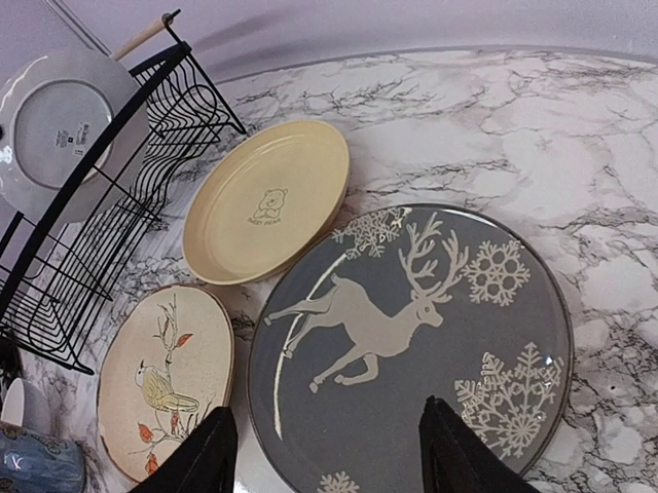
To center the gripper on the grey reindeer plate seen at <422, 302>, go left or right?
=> right
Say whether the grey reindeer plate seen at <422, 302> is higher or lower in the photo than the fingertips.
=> higher
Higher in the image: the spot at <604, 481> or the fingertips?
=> the fingertips
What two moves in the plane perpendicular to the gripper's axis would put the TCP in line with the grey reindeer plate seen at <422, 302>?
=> right 6.4 centimetres, down 4.6 centimetres
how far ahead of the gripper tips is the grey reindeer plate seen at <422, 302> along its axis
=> 12.2 centimetres
